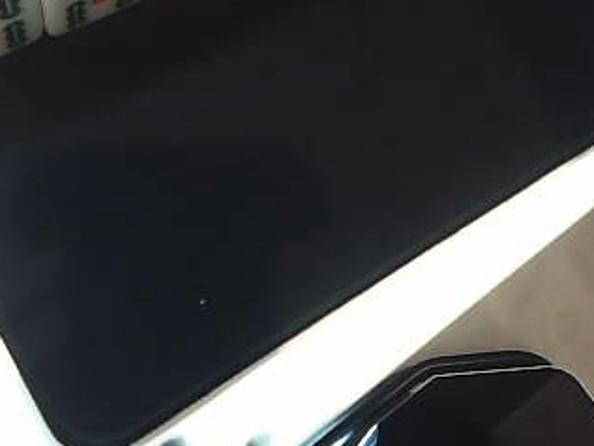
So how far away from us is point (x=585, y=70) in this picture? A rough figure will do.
around 29cm

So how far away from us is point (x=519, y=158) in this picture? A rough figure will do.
around 28cm

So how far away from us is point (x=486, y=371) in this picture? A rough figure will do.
around 97cm

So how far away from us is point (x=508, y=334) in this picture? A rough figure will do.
around 113cm

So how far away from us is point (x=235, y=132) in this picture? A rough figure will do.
around 26cm

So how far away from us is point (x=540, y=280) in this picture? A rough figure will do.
around 116cm

